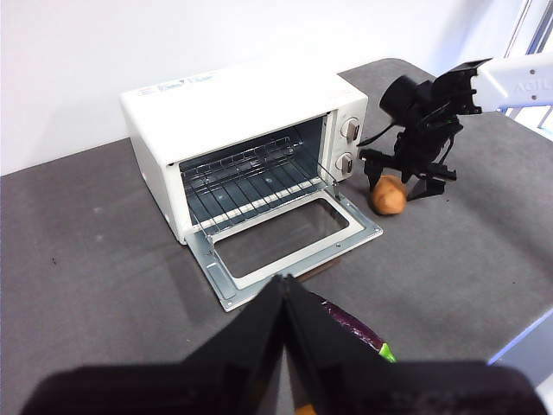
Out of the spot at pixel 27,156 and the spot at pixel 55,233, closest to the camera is the spot at pixel 55,233.
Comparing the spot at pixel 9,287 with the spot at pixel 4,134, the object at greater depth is the spot at pixel 4,134.
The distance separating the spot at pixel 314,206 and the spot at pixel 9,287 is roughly 52.3 centimetres.
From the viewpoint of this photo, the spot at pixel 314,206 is 75.3 centimetres away.
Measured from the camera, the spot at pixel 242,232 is 70.7 centimetres away.
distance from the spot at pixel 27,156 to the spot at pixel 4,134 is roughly 6.2 centimetres
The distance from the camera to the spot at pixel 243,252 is 67.5 centimetres.
